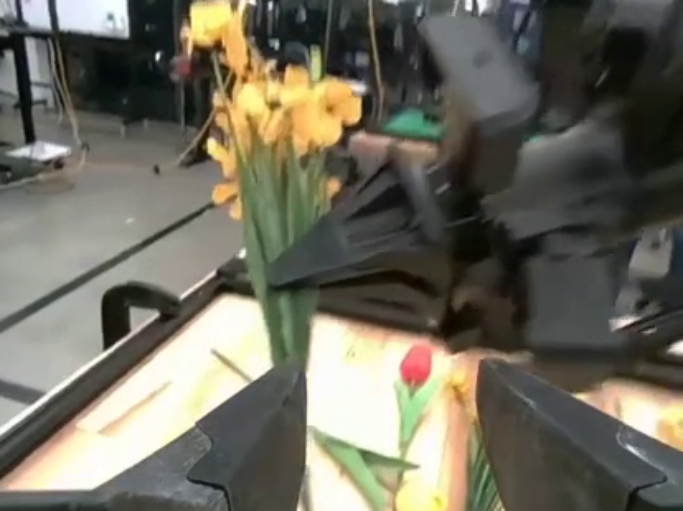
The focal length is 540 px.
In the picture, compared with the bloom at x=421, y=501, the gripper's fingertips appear higher.
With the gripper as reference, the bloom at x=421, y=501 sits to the right.
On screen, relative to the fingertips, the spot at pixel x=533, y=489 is lower.
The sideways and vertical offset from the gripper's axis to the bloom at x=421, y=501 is 5.0 cm right and 24.1 cm down.
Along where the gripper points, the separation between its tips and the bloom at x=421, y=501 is 23.9 cm.
